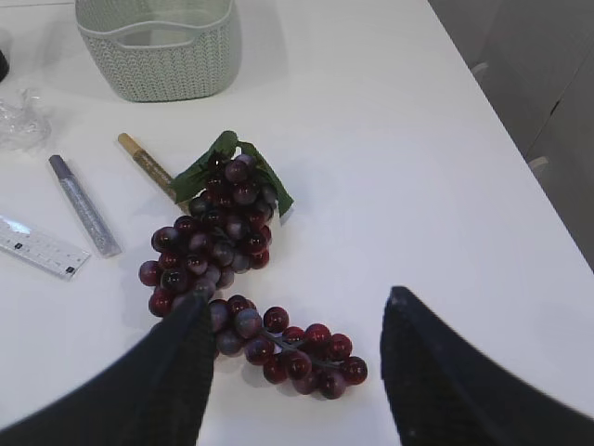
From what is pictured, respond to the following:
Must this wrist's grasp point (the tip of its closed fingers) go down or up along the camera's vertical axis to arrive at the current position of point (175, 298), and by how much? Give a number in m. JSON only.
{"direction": "down", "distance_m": 0.037}

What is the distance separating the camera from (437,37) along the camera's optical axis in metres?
0.590

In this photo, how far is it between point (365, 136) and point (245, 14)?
0.857 feet

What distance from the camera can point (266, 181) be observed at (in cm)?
38.1

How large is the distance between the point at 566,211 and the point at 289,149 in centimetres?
57.4

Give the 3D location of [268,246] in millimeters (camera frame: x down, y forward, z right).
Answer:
(36, 389, -26)

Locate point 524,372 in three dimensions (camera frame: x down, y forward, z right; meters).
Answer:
(0.123, 0.337, 0.166)

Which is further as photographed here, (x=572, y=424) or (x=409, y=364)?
(x=409, y=364)

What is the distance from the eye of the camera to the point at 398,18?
61.5cm

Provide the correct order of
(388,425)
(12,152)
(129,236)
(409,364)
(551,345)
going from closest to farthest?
(409,364) → (388,425) → (551,345) → (129,236) → (12,152)

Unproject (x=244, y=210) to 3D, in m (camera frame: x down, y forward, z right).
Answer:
(0.004, 0.358, -0.043)

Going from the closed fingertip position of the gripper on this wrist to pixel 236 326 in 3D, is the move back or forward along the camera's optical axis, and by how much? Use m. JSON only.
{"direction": "forward", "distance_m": 0.181}

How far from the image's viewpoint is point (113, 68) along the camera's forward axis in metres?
0.449

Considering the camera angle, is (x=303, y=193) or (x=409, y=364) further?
(x=303, y=193)

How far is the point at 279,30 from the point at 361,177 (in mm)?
260

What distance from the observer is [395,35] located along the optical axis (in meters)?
0.589

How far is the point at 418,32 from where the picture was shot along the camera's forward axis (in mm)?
596

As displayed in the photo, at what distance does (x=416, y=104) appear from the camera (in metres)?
0.511

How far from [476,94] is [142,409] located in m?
0.533

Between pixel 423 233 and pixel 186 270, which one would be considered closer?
pixel 186 270

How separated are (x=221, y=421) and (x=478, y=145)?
0.358m

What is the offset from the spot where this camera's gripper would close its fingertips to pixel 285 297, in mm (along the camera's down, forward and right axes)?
(49, 242, -10)

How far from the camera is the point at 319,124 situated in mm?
487

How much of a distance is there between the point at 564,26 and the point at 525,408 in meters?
0.826

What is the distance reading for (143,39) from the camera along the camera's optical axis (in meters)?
0.431

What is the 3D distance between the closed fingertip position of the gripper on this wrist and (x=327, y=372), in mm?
212

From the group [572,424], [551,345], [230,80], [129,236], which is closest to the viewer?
[572,424]
